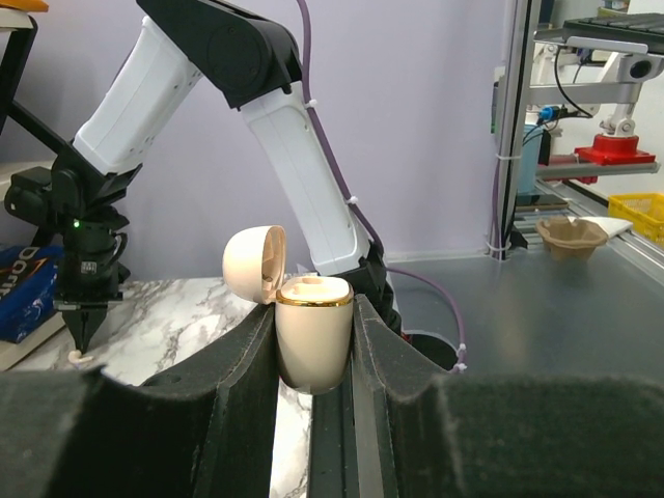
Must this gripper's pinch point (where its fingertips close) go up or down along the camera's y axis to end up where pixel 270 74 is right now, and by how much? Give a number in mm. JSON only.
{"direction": "up", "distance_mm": 177}

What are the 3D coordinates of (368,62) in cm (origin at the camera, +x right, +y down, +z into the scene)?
(5.4, -30.2, 63.9)

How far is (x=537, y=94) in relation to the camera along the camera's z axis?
0.632 metres

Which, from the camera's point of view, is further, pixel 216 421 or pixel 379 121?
pixel 379 121

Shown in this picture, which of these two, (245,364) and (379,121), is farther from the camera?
(379,121)

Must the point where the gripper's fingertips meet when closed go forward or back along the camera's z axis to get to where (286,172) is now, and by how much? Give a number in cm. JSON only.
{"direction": "forward", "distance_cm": 25.0}

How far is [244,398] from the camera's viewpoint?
8.0 cm

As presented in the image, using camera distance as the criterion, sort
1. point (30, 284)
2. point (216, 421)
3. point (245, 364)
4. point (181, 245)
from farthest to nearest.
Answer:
point (181, 245)
point (30, 284)
point (245, 364)
point (216, 421)

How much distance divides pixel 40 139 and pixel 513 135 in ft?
2.505

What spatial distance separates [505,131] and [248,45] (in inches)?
18.29

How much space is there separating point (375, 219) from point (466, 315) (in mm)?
252

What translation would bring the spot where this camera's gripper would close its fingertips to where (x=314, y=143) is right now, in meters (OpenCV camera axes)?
(-0.013, -0.124, 0.240)

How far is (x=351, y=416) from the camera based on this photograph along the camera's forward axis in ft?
1.469

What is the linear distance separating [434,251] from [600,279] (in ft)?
0.898

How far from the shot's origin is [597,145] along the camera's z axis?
3.831 feet

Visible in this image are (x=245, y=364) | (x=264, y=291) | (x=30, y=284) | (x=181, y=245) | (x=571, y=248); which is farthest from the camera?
(x=181, y=245)

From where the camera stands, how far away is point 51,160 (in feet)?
2.271

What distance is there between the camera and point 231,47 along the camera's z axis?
343 millimetres

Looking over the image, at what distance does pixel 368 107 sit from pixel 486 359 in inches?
16.87

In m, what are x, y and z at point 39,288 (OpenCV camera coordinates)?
(-0.443, 0.053, 0.603)

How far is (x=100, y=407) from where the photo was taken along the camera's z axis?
36 mm

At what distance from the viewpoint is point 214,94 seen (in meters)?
0.660

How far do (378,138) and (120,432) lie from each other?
691 millimetres

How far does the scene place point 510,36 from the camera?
0.594 m

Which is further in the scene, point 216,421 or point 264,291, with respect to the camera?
point 264,291

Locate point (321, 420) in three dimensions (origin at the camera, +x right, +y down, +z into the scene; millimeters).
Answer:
(-15, 184, 446)

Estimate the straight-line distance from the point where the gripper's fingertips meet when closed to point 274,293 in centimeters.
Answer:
2.2
